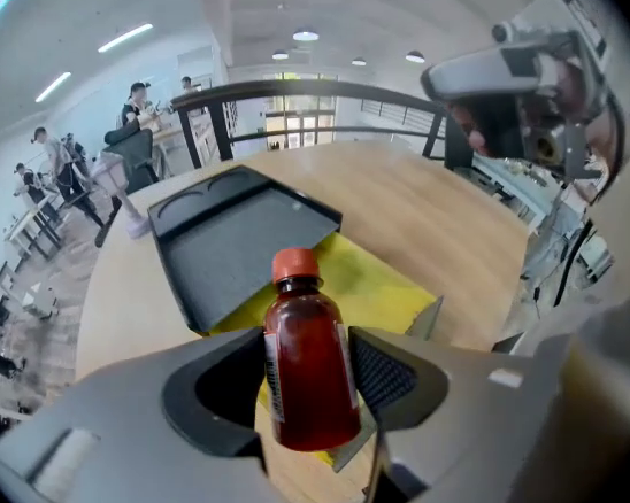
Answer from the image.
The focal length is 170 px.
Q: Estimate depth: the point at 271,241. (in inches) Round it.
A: about 8 inches
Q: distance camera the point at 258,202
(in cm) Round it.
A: about 26 centimeters
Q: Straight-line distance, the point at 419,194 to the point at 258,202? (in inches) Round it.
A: about 17 inches
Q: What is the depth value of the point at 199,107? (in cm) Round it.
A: about 51 centimeters
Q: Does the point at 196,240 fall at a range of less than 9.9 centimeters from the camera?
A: nope
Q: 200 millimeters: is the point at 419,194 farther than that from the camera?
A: yep
